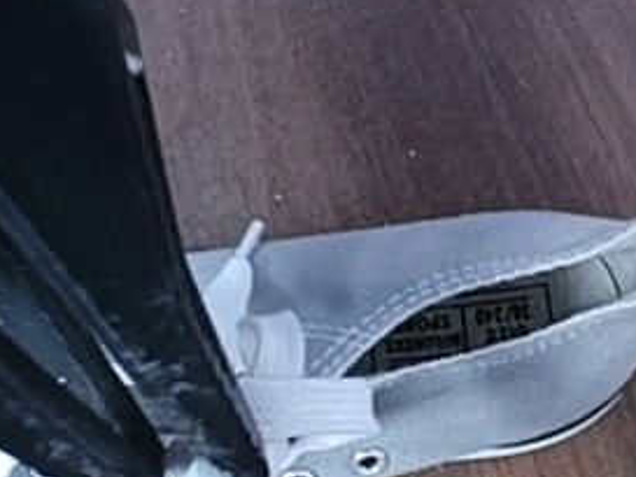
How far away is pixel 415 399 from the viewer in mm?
170

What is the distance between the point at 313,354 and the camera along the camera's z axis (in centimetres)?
16.9

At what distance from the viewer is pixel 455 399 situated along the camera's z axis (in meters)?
0.172

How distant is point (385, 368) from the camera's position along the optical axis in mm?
179

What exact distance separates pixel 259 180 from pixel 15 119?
0.566ft

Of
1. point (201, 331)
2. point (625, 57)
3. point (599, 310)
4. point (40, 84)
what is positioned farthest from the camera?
point (625, 57)

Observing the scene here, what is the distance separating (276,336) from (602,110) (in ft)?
0.475

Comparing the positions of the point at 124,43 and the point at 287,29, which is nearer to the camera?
the point at 124,43

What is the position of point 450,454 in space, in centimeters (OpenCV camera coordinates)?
(3.2, 5.1, 18.3)

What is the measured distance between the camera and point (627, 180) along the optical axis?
0.779ft

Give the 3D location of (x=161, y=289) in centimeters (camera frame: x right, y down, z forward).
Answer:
(-1.8, 0.6, 9.1)

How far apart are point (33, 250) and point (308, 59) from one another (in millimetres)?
184

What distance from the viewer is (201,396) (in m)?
0.101

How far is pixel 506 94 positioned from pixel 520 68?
0.43 inches

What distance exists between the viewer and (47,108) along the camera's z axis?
0.076m

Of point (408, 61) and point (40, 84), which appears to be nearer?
point (40, 84)

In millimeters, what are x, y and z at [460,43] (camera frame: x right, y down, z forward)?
(48, -64, 255)

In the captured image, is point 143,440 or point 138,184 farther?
point 143,440

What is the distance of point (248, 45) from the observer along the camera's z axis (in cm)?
26.2

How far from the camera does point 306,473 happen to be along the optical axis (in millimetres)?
179

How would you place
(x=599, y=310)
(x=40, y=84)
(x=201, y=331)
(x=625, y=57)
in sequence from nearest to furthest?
1. (x=40, y=84)
2. (x=201, y=331)
3. (x=599, y=310)
4. (x=625, y=57)

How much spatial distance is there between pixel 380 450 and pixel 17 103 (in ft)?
0.421

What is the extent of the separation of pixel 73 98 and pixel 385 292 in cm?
11.1
